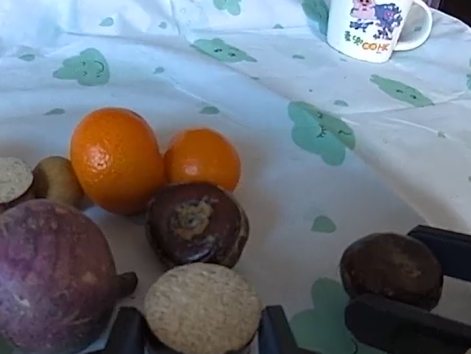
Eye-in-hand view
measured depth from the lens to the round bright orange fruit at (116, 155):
16.3 centimeters
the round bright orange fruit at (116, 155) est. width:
3.6 centimeters
